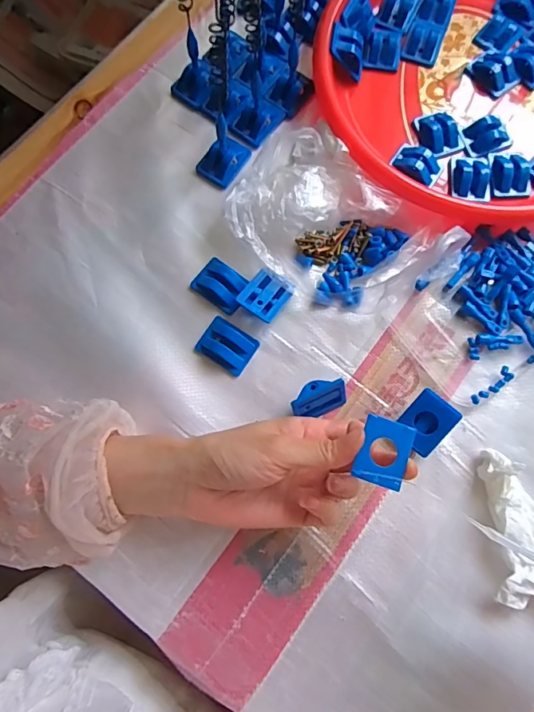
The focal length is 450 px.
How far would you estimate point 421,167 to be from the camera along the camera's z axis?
15.64 inches

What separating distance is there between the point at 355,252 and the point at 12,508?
31.4cm

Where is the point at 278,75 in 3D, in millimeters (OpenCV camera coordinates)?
(11, -265, 424)

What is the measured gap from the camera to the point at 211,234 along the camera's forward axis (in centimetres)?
39.6

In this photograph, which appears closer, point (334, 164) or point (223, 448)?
point (223, 448)

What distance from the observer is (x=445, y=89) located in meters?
0.429

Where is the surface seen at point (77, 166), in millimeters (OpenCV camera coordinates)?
(-171, -171, 406)

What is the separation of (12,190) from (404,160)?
349 mm

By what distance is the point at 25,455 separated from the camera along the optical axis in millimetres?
272

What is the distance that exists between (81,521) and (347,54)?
17.27 inches

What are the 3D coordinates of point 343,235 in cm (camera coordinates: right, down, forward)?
(6.6, -10.5, 39.0)

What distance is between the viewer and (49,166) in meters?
0.407

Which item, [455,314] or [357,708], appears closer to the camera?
[357,708]

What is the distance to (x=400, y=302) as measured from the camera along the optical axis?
0.379 m

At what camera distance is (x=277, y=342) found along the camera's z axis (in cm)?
37.7

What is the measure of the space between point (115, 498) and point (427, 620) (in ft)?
0.791

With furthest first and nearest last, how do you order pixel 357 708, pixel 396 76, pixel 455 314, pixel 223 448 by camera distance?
pixel 396 76 > pixel 455 314 > pixel 357 708 > pixel 223 448

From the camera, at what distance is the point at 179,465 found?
0.293 meters

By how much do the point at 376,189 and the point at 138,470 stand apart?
28.8cm

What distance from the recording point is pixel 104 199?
0.399m

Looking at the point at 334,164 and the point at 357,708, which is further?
the point at 334,164

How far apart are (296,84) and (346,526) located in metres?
0.386

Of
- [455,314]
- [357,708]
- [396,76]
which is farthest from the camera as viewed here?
[396,76]
